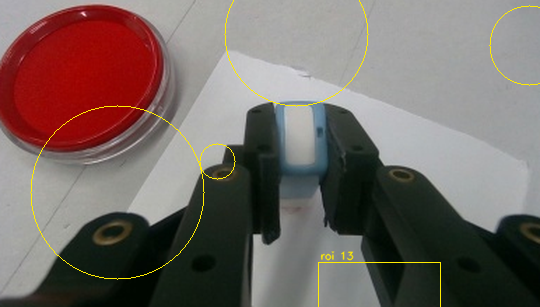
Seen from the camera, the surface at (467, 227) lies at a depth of sixty-one millimetres.
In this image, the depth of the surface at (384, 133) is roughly one hundred thirty-seven millimetres.
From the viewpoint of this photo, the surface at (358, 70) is one hundred forty-nine millimetres away.
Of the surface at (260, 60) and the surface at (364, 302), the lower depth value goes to the surface at (364, 302).
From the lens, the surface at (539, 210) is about one hundred twenty-four millimetres away.
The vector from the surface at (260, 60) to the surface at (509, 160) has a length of one hundred twenty-four millimetres.
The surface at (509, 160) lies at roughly one hundred thirty-one millimetres from the camera.
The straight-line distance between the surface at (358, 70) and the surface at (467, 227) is one hundred five millimetres.
